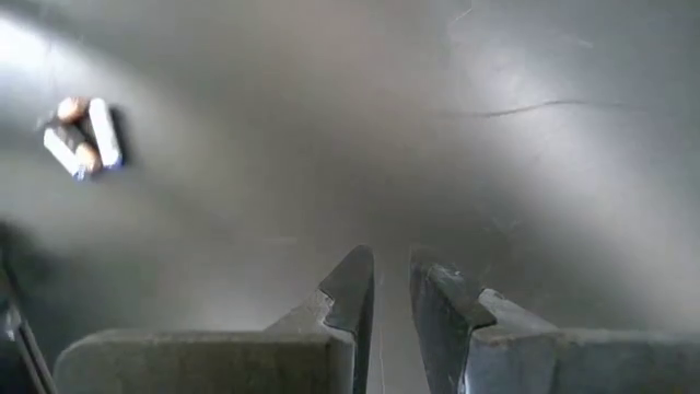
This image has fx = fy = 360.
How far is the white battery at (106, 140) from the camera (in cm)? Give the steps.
Actual span ≈ 4.9 cm
Edges: (95, 98), (114, 168)
Span in the image = √((114 - 95)² + (168 - 98)²) = 73 px
Distance from the camera = focal length · actual span / span in the image = 360 · 4.9 / 73 = 24.2 cm
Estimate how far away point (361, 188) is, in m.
0.17
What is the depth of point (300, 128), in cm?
18.8
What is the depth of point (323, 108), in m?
0.18
